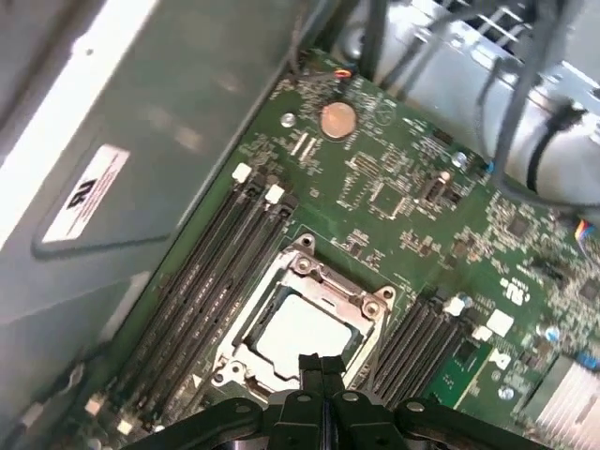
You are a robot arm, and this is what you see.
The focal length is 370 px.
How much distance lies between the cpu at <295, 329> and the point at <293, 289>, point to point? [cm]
2.3 cm.
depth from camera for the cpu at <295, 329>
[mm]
210 mm.
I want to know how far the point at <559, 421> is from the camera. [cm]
21.5 cm.
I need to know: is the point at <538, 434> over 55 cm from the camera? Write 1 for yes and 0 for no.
0
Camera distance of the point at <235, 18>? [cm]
12.2 cm.
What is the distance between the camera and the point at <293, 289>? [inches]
8.4 in.
